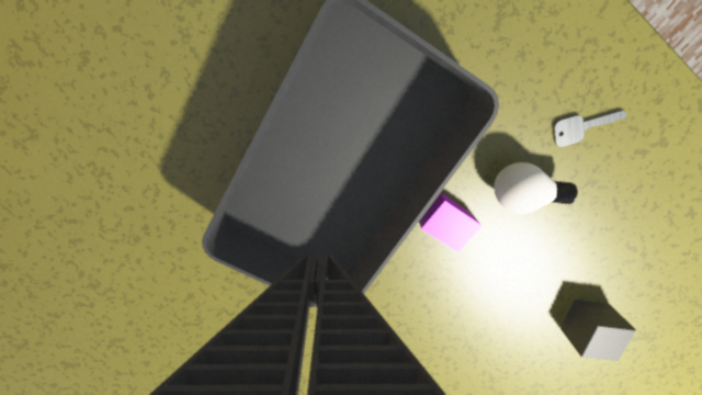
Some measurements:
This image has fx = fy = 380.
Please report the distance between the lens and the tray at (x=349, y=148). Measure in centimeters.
28.0cm
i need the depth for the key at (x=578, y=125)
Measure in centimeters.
27.7cm
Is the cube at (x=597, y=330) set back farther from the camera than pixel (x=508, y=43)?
Yes
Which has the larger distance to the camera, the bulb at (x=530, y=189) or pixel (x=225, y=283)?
Pixel (x=225, y=283)
